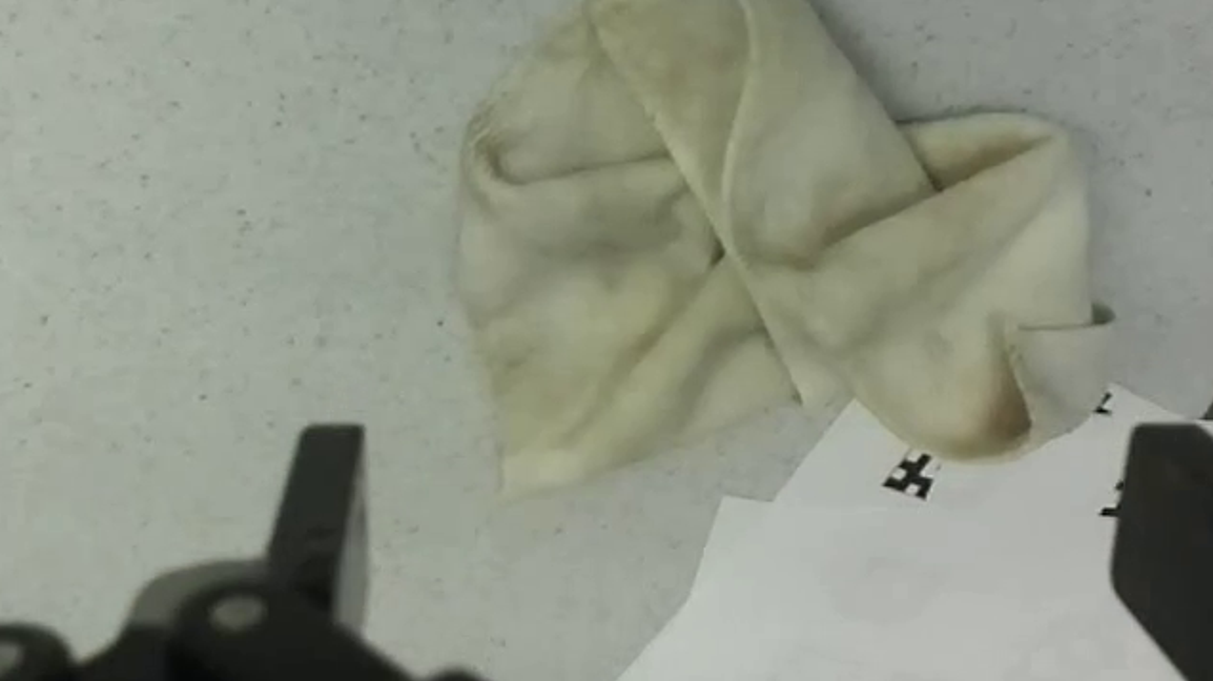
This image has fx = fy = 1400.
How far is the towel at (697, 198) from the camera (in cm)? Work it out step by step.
Actual size ≈ 18.7 cm
Opposite edges: (458, 218), (1082, 168)
Size in pixels = √((1082 − 458)² + (218 − 168)²) = 626 px
Distance = focal length × actual size ÷ size in pixels = 1400 × 18.7 ÷ 626 = 41.8 cm
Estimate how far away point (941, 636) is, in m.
0.546
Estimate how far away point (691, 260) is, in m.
0.430
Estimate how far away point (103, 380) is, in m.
0.448
